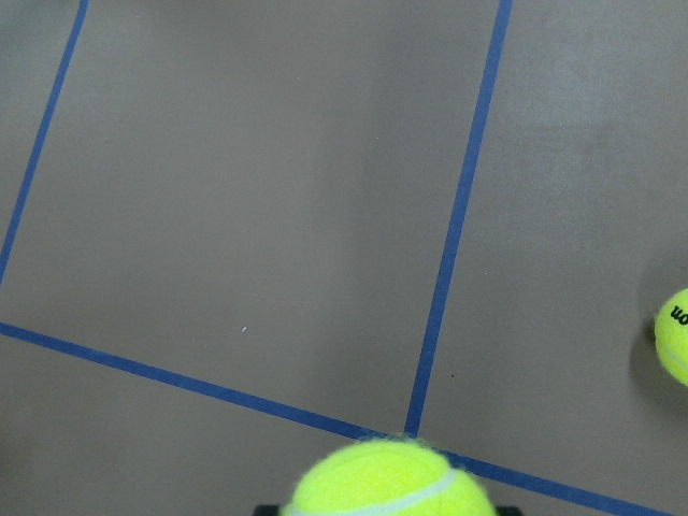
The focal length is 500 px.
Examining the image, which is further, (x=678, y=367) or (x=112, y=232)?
(x=112, y=232)

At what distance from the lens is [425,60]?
406 mm

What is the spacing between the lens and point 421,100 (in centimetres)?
40.1

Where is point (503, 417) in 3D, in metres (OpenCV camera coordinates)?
(0.112, 0.114, 0.348)

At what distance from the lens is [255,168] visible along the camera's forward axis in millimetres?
422

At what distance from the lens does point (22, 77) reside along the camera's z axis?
1.616 ft

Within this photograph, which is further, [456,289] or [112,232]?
[112,232]

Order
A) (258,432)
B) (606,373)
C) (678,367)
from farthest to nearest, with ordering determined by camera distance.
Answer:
(258,432)
(606,373)
(678,367)

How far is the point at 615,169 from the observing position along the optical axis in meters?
0.361

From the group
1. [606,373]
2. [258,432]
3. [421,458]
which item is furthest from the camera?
[258,432]

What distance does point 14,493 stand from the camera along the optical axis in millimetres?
418

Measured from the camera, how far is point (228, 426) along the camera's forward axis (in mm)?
389

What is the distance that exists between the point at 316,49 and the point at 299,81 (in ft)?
0.103

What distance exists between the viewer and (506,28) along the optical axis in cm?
39.6

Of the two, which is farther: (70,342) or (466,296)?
(70,342)

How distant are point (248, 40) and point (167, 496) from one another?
1.281 ft

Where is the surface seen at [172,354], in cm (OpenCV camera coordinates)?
(-14.2, 8.1, 40.9)

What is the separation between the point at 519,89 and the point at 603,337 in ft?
0.641

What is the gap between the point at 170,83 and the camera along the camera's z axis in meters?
0.454

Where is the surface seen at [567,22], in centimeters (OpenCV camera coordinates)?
(17.4, -18.3, 38.7)

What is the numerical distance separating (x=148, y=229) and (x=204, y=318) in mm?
97

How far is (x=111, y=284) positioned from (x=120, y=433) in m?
0.126

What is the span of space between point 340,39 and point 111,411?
1.210 ft
